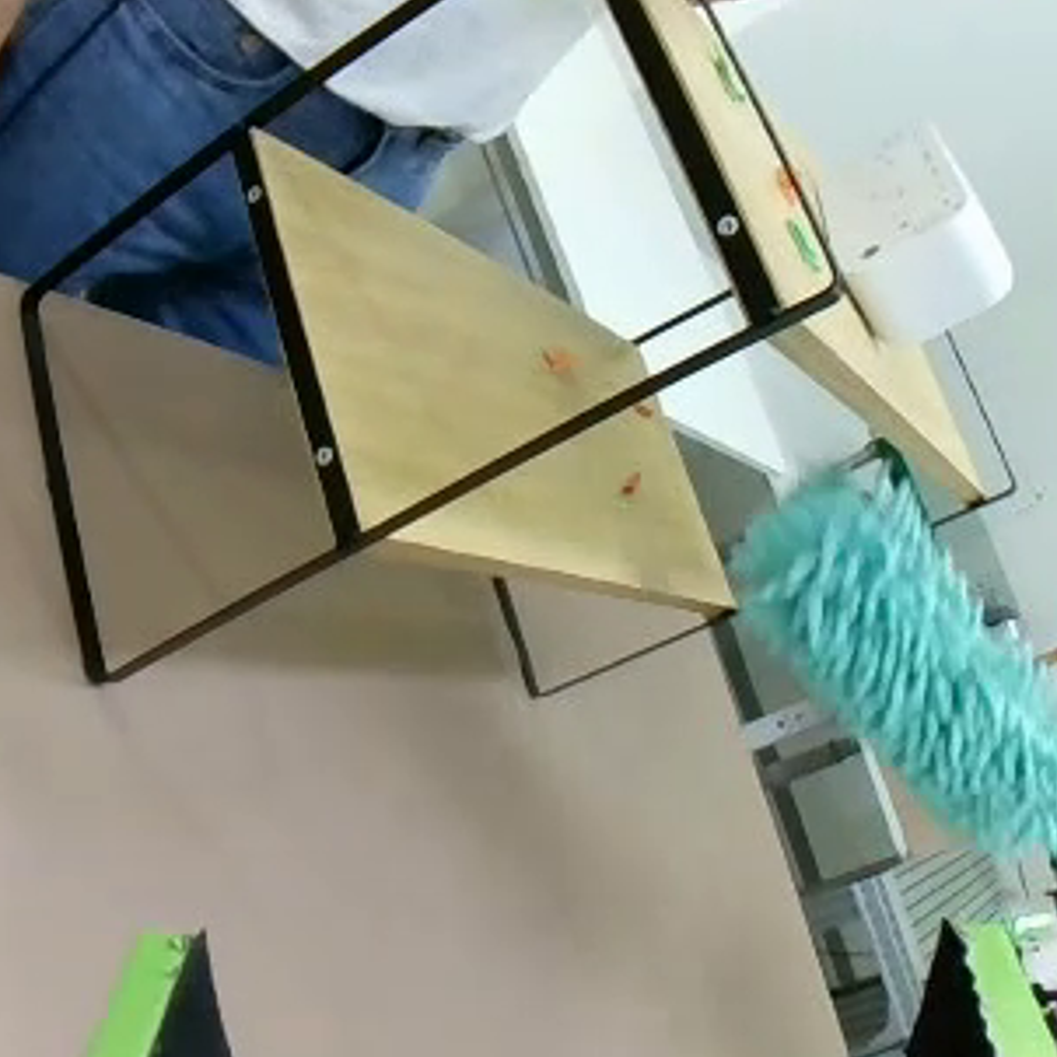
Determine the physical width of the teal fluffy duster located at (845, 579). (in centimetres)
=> 9.2
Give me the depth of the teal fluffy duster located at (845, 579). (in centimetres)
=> 65.7
